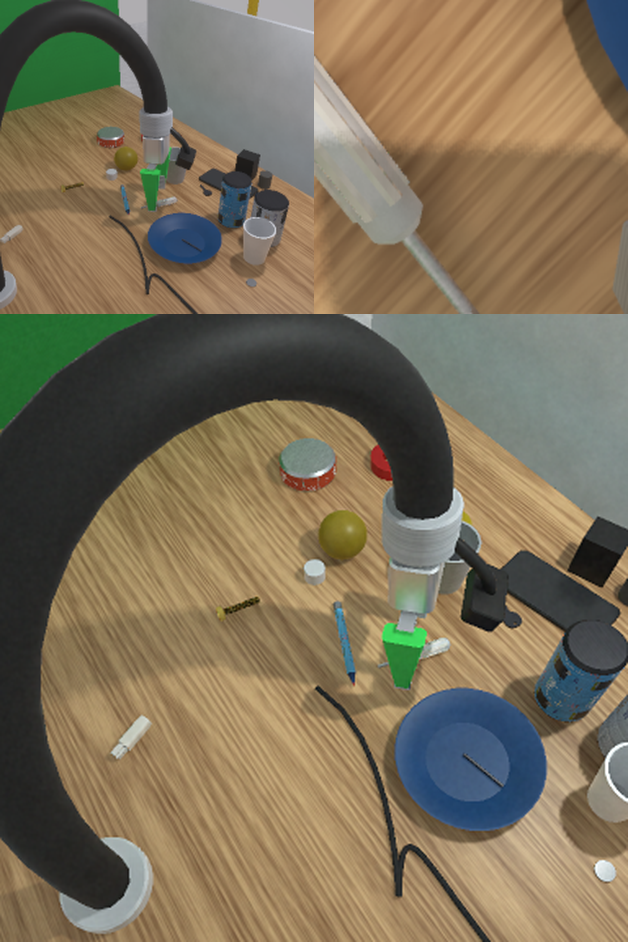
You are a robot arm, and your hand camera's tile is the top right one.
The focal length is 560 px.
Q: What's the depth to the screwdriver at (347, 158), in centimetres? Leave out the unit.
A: 12.8
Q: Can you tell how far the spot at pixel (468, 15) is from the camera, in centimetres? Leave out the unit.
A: 13.8
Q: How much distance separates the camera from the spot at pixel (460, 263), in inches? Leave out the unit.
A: 6.2
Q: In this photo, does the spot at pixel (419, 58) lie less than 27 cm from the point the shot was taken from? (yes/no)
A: Yes
